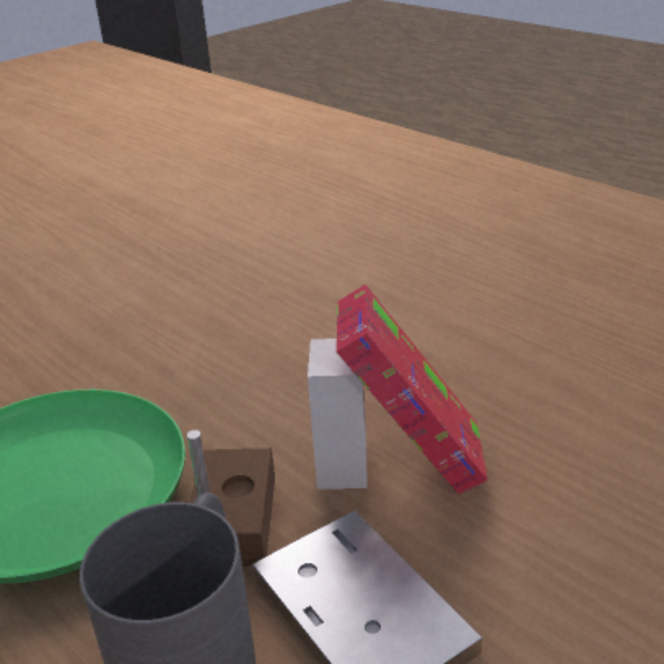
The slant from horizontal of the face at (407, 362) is 57°.
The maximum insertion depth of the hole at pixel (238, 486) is 0.5 cm.
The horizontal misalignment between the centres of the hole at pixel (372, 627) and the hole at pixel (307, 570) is 5.3 cm.
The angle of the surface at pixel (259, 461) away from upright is 89°.
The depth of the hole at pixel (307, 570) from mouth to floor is 0.3 cm.
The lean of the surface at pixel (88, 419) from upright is 65°.
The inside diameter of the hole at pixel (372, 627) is 0.9 cm.
